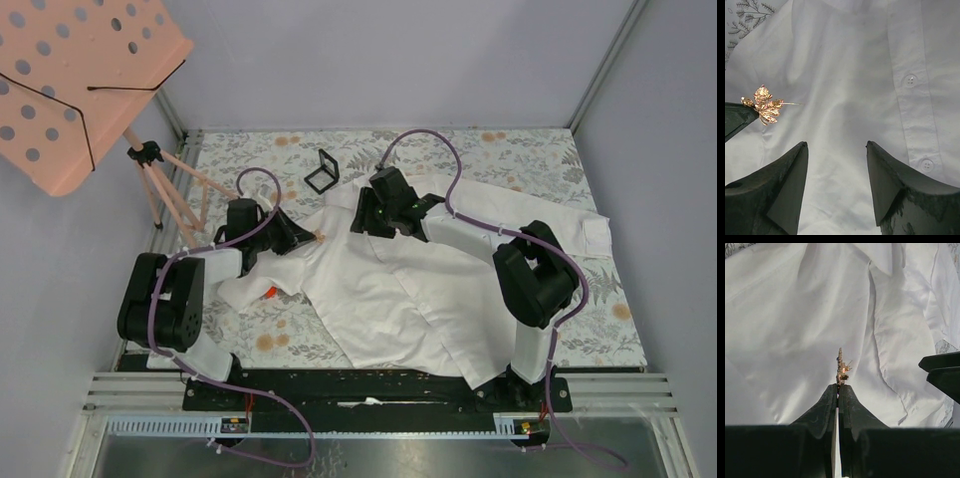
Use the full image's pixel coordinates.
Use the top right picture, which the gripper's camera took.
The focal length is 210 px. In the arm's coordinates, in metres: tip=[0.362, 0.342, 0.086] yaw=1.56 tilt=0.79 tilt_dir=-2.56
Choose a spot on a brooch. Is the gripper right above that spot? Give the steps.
Brooch: pixel (764, 105)
Going straight down, the gripper lands at: (874, 121)
Gap right in the picture ≈ -0.098 m
Gap up in the picture ≈ 0.017 m
Picture right, in the arm's axes = (cos(yaw), sin(yaw)) = (cos(1.56), sin(1.56)) = (0.011, 1.000)
Picture up, in the arm's axes = (-sin(yaw), cos(yaw)) = (-1.000, 0.011)
Move = gap right * picture right + gap up * picture up = -0.098 * (0.011, 1.000) + 0.017 * (-1.000, 0.011) = (-0.018, -0.098) m
Target = tip + move = (0.362, 0.342) + (-0.018, -0.098) = (0.344, 0.244) m
Distance to move = sqrt((-0.018)^2 + (-0.098)^2) = 0.100 m
Lined up (within 0.02 m)? 0.100 >= 0.02, so no
